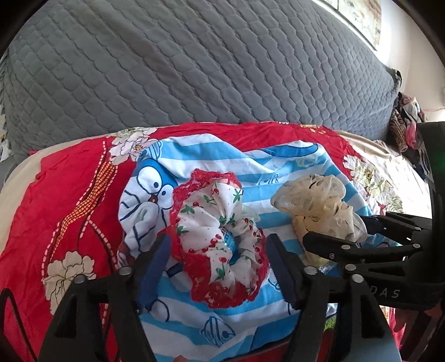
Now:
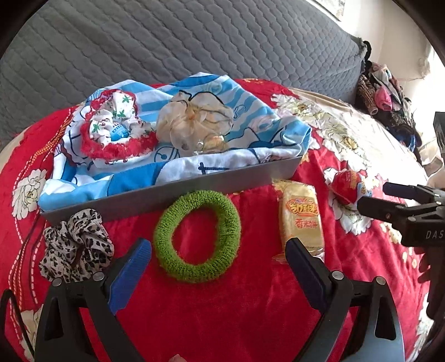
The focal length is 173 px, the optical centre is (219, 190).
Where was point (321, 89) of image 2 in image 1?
[362, 129]
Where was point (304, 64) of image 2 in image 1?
[352, 104]
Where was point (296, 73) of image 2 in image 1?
[345, 114]
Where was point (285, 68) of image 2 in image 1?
[337, 109]
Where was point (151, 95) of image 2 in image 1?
[243, 166]
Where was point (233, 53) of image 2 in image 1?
[293, 91]
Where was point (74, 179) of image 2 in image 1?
[162, 306]
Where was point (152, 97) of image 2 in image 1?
[244, 168]
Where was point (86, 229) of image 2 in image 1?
out of view
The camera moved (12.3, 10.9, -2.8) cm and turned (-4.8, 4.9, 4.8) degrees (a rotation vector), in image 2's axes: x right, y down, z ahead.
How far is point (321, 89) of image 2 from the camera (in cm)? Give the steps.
Match in image 1: (362, 129)
Lens distortion: too large to triangulate
Depth ≈ 70.8 cm
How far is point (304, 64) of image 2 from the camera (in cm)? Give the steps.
Match in image 1: (352, 104)
Lens distortion: too large to triangulate
Depth ≈ 56.9 cm
